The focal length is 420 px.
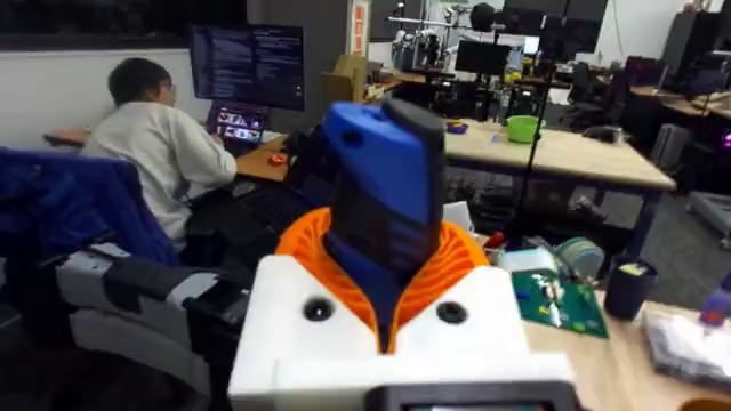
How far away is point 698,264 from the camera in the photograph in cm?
256.0

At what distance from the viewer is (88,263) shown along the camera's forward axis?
0.476 metres

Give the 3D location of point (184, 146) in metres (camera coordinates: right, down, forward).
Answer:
(-0.557, -0.158, 1.250)

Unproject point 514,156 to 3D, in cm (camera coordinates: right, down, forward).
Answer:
(70.6, -20.9, 204.9)

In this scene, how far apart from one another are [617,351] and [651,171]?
154.8 cm

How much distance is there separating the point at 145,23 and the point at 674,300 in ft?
10.608

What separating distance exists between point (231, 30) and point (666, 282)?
2.622 m

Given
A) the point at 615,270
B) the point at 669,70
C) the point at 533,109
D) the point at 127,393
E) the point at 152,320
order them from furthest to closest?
the point at 669,70 > the point at 533,109 > the point at 127,393 > the point at 615,270 > the point at 152,320

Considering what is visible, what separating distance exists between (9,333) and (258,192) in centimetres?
140.0

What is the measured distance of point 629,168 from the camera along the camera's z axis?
190.4 cm

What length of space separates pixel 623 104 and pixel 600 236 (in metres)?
3.528

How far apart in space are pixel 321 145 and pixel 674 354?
0.916 metres

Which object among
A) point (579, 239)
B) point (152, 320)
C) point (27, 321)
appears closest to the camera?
point (152, 320)

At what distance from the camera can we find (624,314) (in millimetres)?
741

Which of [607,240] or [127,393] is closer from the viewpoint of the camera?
[127,393]

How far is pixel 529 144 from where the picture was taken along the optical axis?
2.278 meters

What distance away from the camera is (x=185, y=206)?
1259 millimetres

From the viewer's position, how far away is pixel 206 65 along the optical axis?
199.5 cm

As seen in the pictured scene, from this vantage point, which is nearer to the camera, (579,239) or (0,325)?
(579,239)

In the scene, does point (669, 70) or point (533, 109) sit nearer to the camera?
point (533, 109)

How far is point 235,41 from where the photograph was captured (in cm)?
185.9

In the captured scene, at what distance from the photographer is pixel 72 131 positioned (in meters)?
1.985

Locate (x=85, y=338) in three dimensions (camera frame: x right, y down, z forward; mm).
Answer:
(-343, 167, 501)
